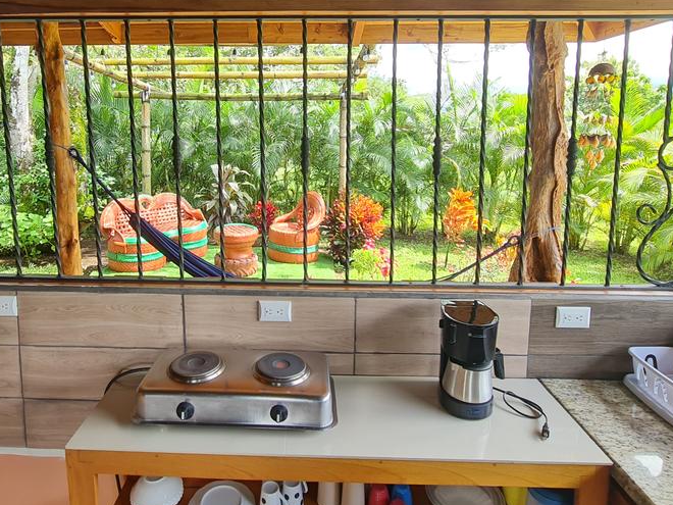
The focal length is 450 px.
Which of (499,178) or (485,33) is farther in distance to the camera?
(499,178)

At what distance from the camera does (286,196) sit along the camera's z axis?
6711mm

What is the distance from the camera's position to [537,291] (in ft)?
4.72

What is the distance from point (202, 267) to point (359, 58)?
2.16m

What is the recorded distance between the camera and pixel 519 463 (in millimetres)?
1102

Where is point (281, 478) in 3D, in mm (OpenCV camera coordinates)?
(-133, 504, 1079)

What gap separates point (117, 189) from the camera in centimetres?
569

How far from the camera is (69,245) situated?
2768 millimetres

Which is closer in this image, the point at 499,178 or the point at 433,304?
the point at 433,304

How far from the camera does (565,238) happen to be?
1495 mm

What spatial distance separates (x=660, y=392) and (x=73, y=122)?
23.3 ft

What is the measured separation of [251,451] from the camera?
1.07 m

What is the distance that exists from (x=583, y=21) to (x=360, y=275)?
13.2 ft

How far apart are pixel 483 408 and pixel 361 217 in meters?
3.93

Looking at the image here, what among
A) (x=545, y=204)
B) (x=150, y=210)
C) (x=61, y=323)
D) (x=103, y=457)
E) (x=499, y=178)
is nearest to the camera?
(x=103, y=457)

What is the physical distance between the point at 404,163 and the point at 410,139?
0.61m

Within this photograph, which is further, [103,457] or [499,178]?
[499,178]

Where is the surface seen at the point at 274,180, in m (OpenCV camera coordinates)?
(-1.00, -1.17, 6.88)

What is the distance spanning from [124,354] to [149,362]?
83mm

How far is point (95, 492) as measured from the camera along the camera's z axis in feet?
3.54

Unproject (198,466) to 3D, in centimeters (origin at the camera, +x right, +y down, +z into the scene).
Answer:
(-32, 48, 106)

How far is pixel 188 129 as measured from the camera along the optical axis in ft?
22.4

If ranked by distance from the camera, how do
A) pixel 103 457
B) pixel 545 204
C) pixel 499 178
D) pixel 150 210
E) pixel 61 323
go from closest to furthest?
pixel 103 457
pixel 61 323
pixel 545 204
pixel 150 210
pixel 499 178
